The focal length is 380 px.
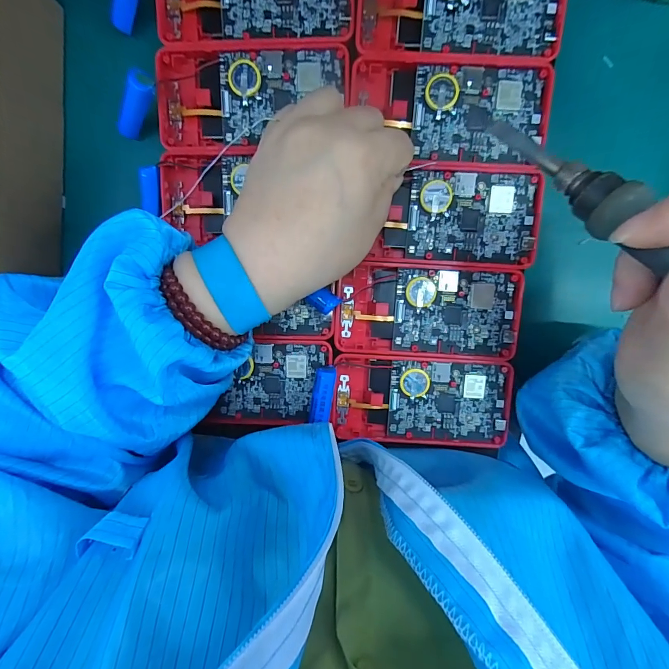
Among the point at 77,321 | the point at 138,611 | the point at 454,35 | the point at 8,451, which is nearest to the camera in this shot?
the point at 138,611

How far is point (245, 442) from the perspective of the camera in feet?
0.745

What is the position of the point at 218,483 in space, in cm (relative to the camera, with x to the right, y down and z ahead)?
(-5.8, 7.5, 19.0)

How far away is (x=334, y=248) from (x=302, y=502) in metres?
0.127

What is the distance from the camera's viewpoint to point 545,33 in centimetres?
22.9

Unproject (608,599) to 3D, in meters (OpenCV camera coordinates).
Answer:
(0.126, 0.122, 0.173)

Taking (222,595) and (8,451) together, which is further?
(8,451)

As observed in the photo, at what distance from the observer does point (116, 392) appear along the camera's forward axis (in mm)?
194

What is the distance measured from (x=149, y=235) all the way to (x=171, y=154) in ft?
0.311

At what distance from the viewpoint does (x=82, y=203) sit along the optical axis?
0.960 feet

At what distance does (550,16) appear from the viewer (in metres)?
0.229

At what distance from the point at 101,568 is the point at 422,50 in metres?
0.323

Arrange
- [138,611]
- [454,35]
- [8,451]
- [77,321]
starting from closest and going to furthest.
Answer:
[138,611] → [77,321] → [8,451] → [454,35]

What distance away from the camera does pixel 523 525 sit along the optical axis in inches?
7.95

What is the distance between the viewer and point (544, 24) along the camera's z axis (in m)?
0.229

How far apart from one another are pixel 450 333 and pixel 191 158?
21.2cm

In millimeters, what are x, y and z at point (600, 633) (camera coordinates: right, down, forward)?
(118, 133, 167)

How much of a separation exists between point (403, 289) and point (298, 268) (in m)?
0.098

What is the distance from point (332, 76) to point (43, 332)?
22.0 centimetres

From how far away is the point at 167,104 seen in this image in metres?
0.251

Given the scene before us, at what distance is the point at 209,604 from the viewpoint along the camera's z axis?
152 millimetres

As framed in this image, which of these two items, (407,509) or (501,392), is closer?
(407,509)

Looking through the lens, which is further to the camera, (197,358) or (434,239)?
(434,239)
